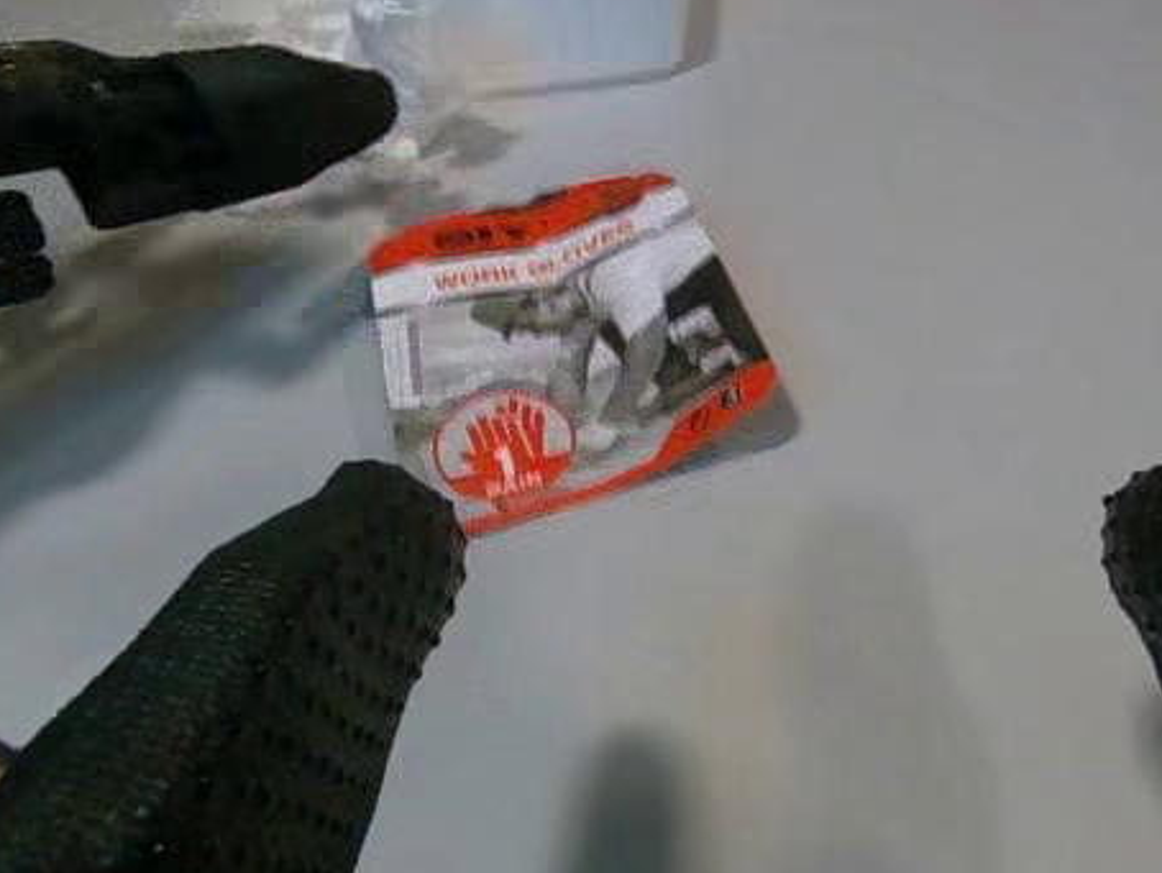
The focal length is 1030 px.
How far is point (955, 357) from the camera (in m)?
0.196
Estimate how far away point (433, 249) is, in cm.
22.5
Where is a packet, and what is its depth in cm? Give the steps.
Location: (572, 346)
Edge pixels: (389, 397), (735, 292)
Apparent size = √((735 - 389)² + (397 - 292)²) = 362 px
Real size ≈ 7.0 cm
Depth = focal length · real size / apparent size = 1030 · 7.0 / 362 = 19.9 cm
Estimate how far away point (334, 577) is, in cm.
7.5
